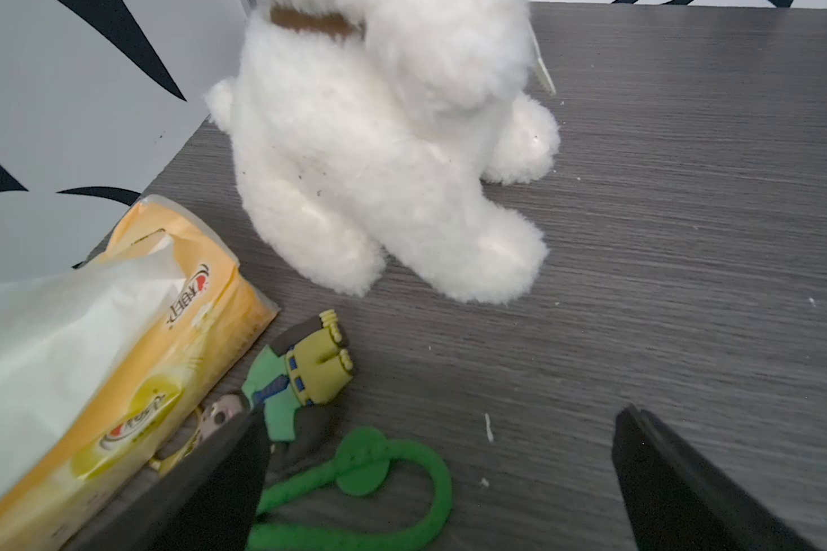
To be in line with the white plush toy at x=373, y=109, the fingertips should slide 2.0 cm left.
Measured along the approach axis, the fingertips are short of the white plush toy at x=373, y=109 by 6.9 cm.
